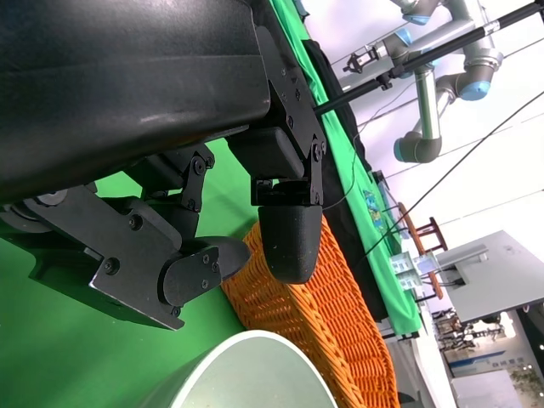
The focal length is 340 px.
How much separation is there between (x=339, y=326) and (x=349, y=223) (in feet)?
1.60

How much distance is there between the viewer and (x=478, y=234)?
1785mm

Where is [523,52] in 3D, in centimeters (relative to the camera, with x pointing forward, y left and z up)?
(151.3, -113.4, 70.7)

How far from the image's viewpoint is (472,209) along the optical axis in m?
1.76

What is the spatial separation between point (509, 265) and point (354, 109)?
1.03 metres

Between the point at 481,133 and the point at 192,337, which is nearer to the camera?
the point at 192,337

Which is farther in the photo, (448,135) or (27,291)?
(448,135)

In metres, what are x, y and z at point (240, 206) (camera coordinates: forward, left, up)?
(0.424, 0.048, -0.001)

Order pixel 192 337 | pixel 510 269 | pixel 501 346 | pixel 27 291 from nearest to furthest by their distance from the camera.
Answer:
pixel 27 291 → pixel 192 337 → pixel 510 269 → pixel 501 346

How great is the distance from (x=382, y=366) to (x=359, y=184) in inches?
23.77

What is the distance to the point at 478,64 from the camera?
1.39m

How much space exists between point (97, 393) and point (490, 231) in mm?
2014

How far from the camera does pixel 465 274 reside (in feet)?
4.27

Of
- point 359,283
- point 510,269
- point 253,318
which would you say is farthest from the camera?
point 510,269

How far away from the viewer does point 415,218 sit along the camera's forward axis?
185.6cm

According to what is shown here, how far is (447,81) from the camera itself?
1.47 meters

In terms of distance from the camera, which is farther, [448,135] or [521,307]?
[448,135]

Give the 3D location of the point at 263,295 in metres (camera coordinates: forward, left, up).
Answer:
(0.298, 0.013, -0.081)

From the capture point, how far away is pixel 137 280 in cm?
8.7

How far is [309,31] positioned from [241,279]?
1.62 meters

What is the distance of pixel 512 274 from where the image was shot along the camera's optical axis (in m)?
1.18

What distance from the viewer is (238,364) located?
199 mm

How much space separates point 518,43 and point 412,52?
0.65 m
